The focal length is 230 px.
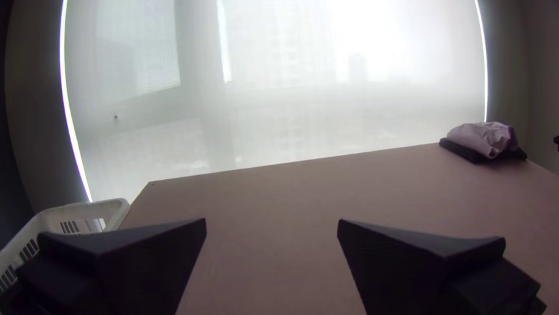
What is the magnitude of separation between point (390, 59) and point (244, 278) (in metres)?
0.771

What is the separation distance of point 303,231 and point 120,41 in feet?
2.424

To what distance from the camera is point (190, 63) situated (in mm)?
574

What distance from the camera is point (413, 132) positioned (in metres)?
0.755

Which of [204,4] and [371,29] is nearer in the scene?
[204,4]

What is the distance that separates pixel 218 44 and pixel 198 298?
61.4cm

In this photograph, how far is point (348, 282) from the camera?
0.653 feet

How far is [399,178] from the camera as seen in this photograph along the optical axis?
16.04 inches

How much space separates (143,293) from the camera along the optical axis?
0.168 feet

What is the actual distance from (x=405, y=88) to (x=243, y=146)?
60.6 centimetres

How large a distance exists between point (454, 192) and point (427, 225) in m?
0.139

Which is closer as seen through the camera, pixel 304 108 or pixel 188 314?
pixel 188 314

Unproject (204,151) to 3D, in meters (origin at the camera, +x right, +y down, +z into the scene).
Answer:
(-0.227, -0.018, 0.660)

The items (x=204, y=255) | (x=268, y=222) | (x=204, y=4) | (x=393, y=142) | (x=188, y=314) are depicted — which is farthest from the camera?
(x=393, y=142)

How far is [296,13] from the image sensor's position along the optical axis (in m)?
0.575

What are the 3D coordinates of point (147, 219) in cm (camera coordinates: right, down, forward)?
(-22.4, 10.4, 32.5)

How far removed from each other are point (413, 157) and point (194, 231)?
0.564 metres

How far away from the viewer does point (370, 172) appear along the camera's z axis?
444 millimetres

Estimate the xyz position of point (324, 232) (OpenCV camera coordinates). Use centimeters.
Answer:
(5.9, 9.9, 28.1)

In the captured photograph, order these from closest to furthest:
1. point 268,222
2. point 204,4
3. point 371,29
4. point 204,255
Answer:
1. point 204,255
2. point 268,222
3. point 204,4
4. point 371,29

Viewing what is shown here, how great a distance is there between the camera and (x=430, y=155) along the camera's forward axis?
1.673ft

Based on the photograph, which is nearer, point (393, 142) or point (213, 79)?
point (213, 79)

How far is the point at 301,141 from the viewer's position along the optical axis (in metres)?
0.698
